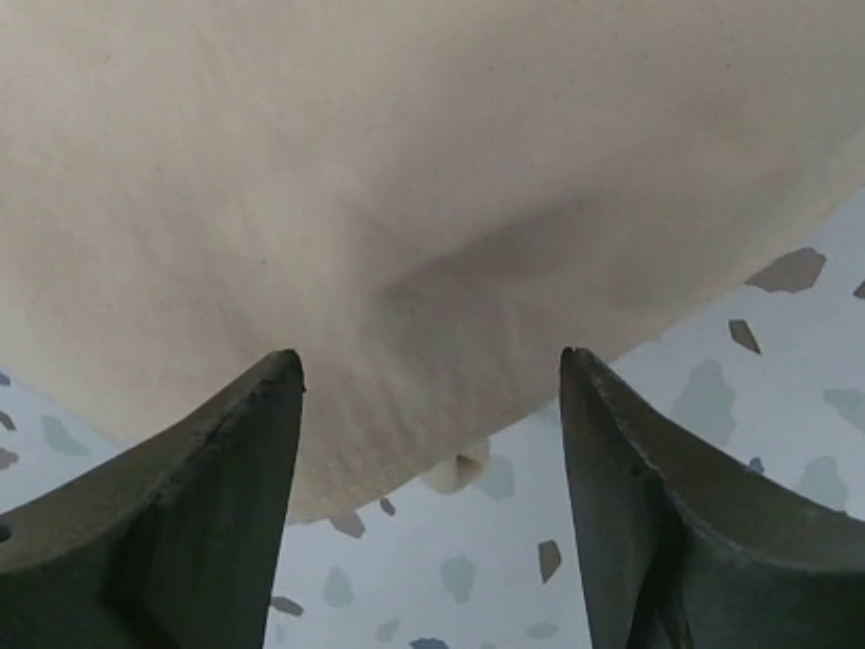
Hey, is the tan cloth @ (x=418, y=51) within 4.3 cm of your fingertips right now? No
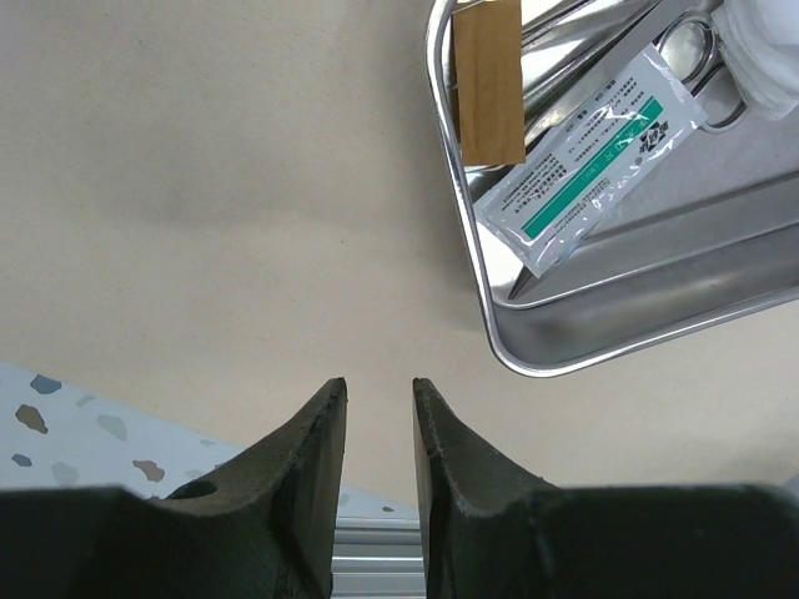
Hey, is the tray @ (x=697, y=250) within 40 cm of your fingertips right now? Yes
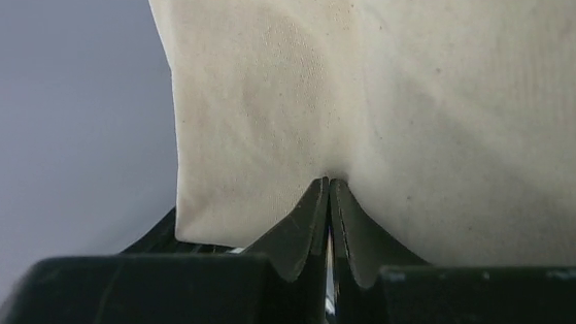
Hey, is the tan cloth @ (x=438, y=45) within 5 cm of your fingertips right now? No
